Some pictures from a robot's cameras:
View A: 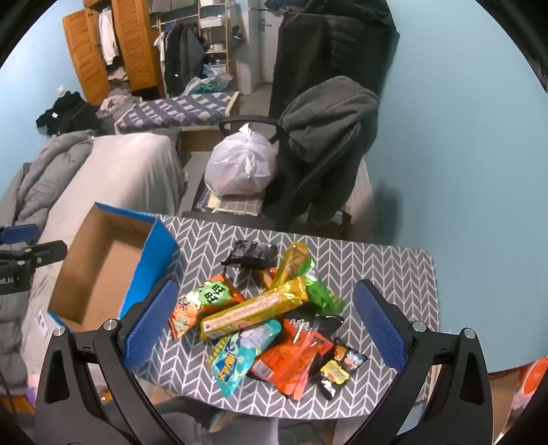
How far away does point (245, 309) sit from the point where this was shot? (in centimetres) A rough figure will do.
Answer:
31
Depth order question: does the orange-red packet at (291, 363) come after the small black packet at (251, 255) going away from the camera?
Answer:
No
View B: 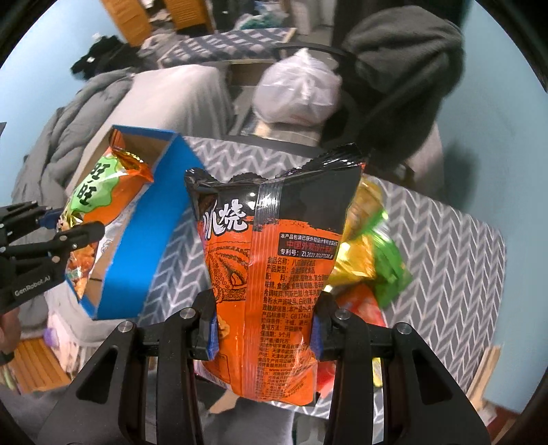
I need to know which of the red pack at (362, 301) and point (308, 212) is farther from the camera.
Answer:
red pack at (362, 301)
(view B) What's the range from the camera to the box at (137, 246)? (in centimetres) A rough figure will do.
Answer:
26
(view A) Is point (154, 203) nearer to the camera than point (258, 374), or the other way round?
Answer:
point (258, 374)
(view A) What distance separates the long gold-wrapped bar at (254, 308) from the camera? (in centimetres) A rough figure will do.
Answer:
31
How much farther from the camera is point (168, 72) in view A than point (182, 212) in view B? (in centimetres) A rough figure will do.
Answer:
124
